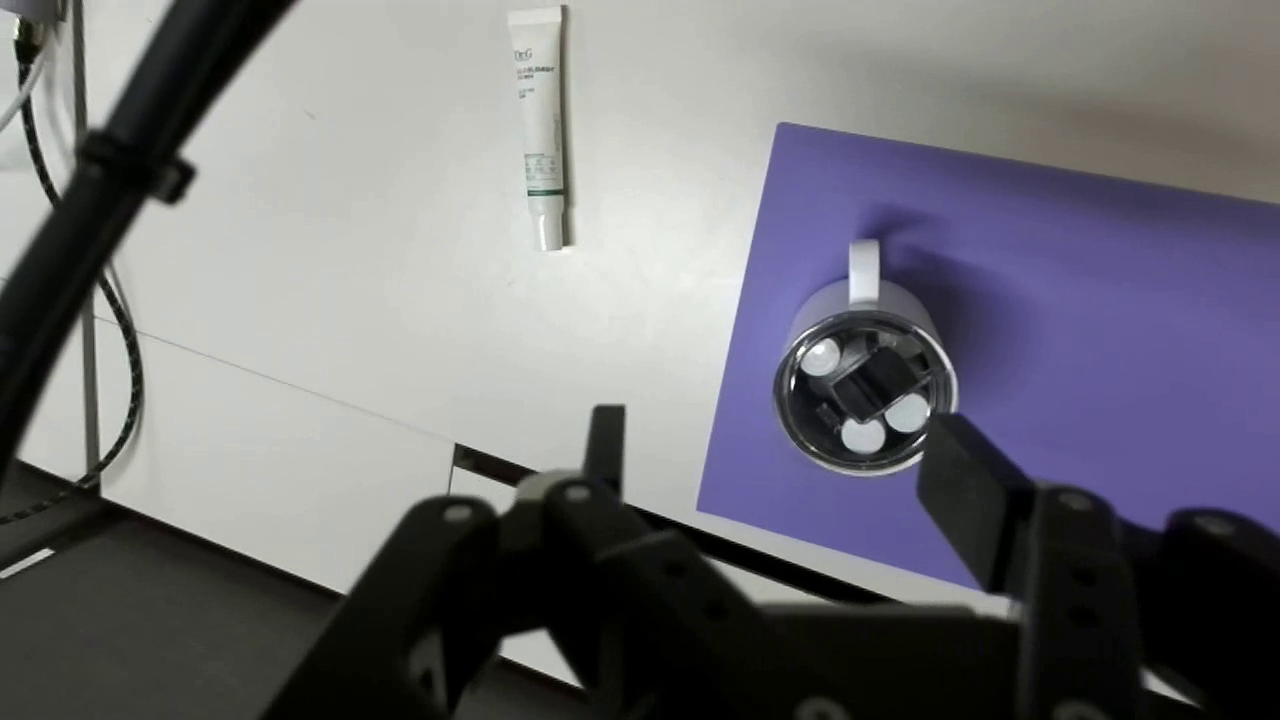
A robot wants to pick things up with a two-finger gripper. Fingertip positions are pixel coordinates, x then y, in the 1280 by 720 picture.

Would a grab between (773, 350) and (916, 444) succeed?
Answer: Yes

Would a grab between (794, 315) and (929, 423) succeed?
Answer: Yes

